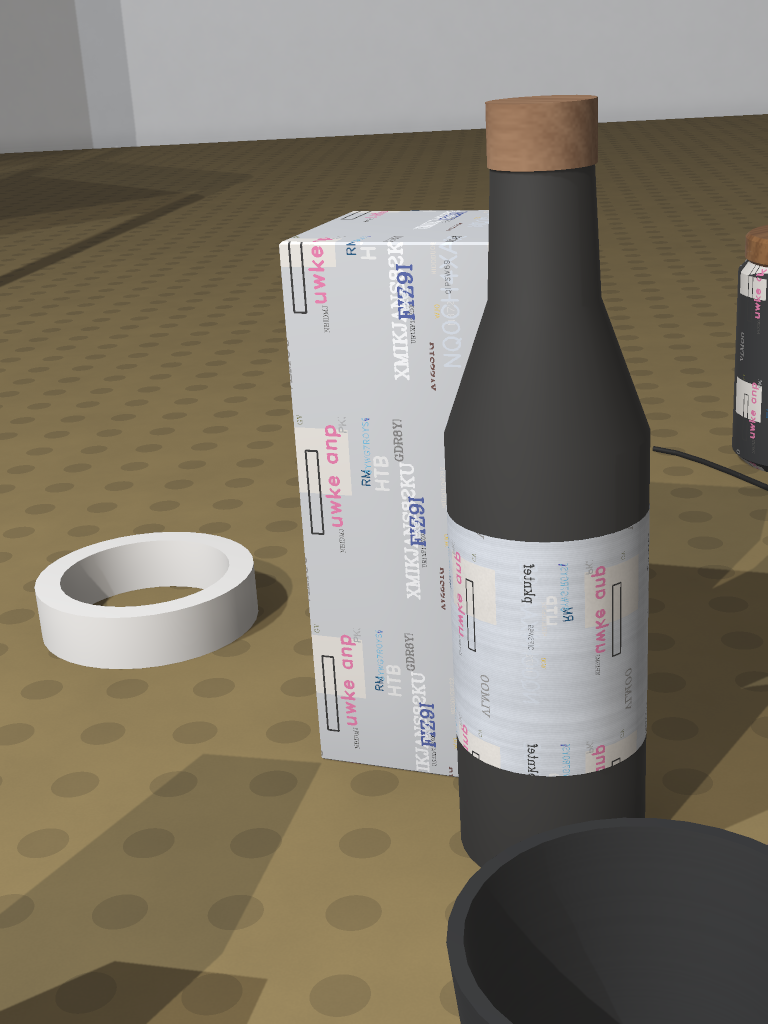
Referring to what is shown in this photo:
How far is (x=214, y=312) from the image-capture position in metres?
1.25

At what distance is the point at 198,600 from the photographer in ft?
1.88

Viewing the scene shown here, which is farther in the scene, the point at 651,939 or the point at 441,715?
the point at 441,715

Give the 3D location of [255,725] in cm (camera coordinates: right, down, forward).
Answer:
(-5.0, 8.3, 51.9)

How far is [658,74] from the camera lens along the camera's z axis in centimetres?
286.2

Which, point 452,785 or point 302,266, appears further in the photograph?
point 452,785

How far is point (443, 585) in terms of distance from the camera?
1.474ft

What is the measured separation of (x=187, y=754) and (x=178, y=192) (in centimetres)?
177.5

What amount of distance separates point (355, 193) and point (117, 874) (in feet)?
5.54

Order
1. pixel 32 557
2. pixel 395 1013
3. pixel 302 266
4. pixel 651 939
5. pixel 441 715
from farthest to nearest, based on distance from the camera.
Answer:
1. pixel 32 557
2. pixel 441 715
3. pixel 302 266
4. pixel 395 1013
5. pixel 651 939

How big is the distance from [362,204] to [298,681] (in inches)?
56.49

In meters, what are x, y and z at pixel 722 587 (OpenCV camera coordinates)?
(0.155, 0.035, 0.614)

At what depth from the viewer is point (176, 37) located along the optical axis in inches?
114.78

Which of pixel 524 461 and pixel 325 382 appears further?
pixel 325 382

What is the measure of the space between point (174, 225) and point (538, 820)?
1.51 metres

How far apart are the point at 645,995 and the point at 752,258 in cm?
53.2

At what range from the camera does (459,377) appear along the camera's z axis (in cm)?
42.1

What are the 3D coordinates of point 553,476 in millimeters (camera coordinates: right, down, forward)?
(46, -10, 366)

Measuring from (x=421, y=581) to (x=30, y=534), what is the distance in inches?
13.59

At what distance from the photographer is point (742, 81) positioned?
9.361ft

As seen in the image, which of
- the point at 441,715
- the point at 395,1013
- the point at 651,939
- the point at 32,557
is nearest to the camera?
the point at 651,939

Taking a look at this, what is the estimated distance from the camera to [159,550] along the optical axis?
645 millimetres

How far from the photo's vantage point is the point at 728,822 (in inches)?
17.34
